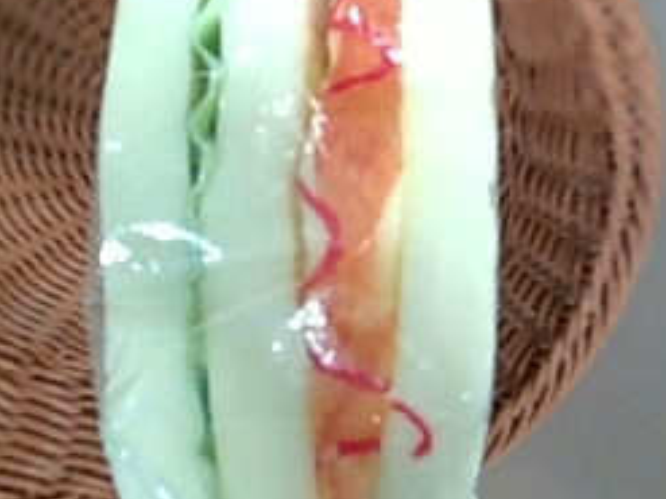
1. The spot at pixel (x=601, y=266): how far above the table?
around 59 millimeters
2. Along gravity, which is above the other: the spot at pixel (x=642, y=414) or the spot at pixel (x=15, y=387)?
the spot at pixel (x=15, y=387)
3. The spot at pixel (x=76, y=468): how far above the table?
around 39 millimeters
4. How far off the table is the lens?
around 339 millimeters
